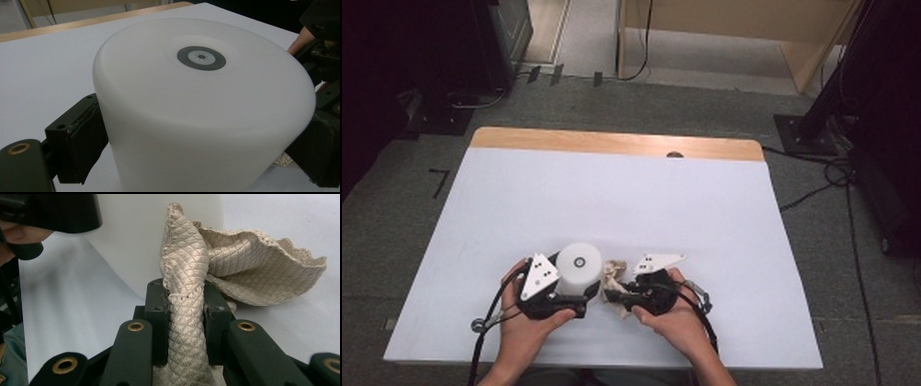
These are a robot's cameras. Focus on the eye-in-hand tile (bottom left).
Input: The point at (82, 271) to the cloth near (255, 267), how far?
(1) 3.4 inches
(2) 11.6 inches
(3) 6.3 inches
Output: (3) 6.3 inches
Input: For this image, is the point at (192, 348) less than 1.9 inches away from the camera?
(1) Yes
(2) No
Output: (2) No
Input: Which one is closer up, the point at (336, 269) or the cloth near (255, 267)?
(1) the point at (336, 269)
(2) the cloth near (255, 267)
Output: (2) the cloth near (255, 267)
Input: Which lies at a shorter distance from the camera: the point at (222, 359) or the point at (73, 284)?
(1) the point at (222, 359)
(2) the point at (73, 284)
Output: (1) the point at (222, 359)
